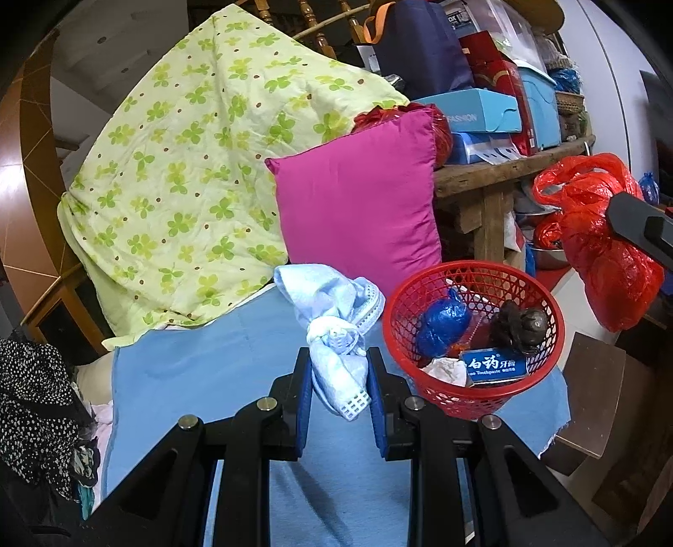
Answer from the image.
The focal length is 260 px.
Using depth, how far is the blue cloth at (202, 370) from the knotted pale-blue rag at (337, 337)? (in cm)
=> 58.9cm
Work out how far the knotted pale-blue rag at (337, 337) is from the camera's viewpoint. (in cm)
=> 11.7cm
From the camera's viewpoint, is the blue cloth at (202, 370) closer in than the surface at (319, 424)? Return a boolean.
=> False
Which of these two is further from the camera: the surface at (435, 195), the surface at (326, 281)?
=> The surface at (435, 195)
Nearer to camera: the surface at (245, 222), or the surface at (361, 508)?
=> The surface at (361, 508)
